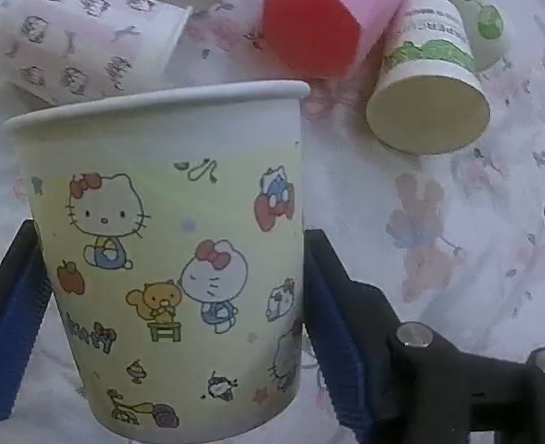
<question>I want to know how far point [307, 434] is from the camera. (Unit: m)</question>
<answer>Depth: 0.228 meters.</answer>
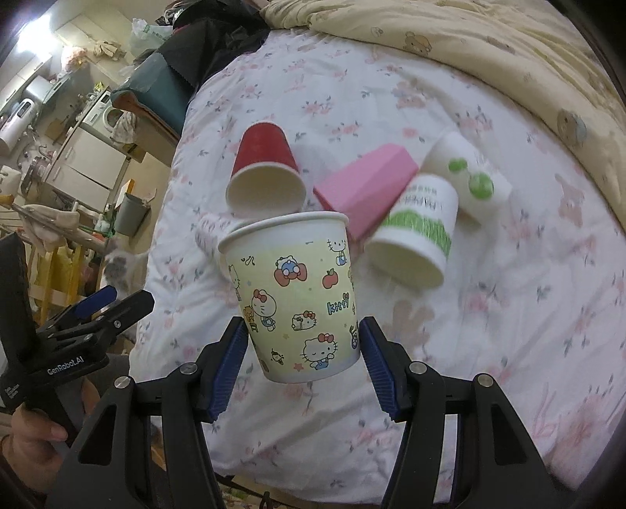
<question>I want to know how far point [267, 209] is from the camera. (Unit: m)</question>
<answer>Depth: 0.274 meters.</answer>
